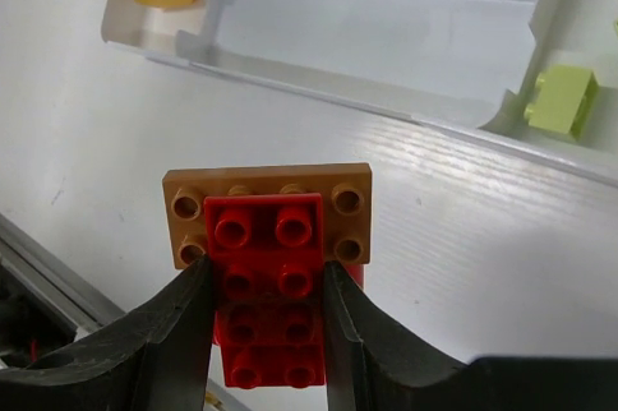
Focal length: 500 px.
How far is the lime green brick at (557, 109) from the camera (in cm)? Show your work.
Physical size ~ 3.4 cm
Opposite edges: (549, 134), (574, 66)
Size in pixels = sqrt((574 - 549)**2 + (134 - 66)**2) = 72 px
Depth = focal length * physical size / size in pixels = 500 * 3.4 / 72 = 23.6 cm
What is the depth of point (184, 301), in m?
0.11
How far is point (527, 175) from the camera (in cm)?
27.6
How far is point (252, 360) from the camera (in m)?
0.15
